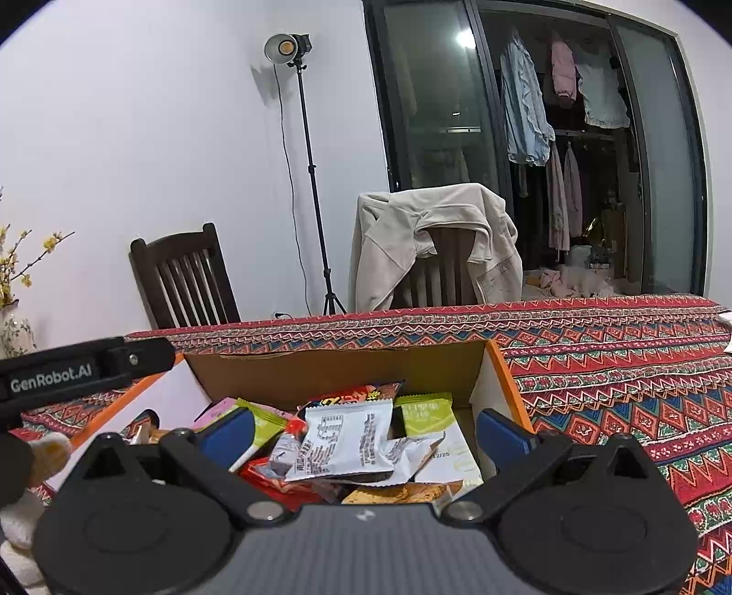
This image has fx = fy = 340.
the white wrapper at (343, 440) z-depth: 0.2 meters
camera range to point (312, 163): 1.6 meters
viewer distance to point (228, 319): 1.2 meters
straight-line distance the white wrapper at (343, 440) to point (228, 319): 1.1 meters
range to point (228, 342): 0.6 meters
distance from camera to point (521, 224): 2.9 meters
